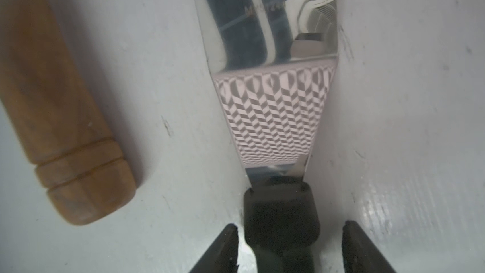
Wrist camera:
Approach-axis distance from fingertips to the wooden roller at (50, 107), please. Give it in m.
around 0.01 meters
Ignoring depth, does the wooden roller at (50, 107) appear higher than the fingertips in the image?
yes
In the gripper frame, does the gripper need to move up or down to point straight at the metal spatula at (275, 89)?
up
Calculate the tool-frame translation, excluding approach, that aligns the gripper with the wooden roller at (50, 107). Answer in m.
0.10 meters to the left, 0.06 meters up
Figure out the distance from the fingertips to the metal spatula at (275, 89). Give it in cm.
around 6 centimeters
